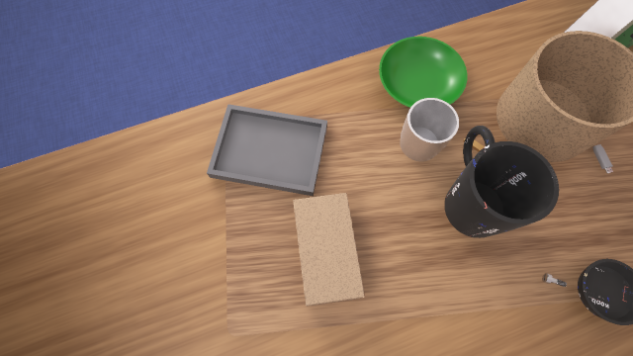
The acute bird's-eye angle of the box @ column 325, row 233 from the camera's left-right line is 82°.
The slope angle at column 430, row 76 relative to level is 0°.
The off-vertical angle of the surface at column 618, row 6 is 29°.
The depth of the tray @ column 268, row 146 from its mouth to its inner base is 0.9 cm.
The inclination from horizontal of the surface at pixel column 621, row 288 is 0°.
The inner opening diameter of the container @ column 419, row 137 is 5.3 cm.
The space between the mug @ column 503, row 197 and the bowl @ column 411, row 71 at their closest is 5.5 cm.
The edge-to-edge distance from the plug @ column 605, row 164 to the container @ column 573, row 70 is 0.6 cm.
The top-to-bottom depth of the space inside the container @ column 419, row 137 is 6.0 cm.
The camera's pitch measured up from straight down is 20°.
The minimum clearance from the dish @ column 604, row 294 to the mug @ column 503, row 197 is 9.1 cm.
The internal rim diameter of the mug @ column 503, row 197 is 7.6 cm.
